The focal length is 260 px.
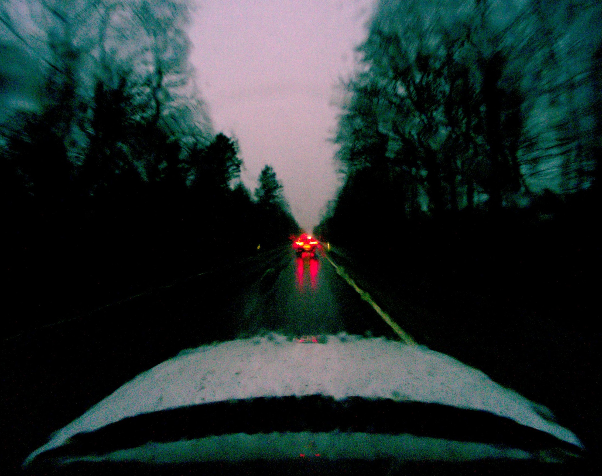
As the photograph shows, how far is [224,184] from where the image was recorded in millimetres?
25062

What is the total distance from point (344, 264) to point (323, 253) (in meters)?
6.82

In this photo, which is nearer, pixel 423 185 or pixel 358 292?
pixel 358 292

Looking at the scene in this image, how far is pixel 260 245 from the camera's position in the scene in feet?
107

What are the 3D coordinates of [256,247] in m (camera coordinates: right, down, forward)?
(-5.59, 1.23, 32.60)

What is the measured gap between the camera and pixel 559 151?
991 cm

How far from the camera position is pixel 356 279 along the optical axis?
9618mm

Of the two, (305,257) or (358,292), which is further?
(305,257)

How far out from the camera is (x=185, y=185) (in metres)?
24.8

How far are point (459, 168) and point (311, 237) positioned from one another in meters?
11.4

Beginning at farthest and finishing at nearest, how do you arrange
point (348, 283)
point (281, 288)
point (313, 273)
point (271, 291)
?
point (313, 273) → point (348, 283) → point (281, 288) → point (271, 291)

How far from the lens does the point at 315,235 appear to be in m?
21.6

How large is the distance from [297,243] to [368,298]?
1531 centimetres

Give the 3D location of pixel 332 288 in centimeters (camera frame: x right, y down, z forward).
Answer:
(95, 149, 784)

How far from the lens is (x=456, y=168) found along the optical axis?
54.0 feet

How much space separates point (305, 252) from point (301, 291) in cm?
1449

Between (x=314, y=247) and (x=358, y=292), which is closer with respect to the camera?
(x=358, y=292)

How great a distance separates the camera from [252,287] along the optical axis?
27.3 feet

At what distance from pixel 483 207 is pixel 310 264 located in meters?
12.6

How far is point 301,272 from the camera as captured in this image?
2170cm

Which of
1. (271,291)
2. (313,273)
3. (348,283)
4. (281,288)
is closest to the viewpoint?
(271,291)

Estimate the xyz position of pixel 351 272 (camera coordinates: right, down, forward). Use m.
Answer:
(2.24, 1.52, 11.53)

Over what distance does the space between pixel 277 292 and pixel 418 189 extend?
759 inches
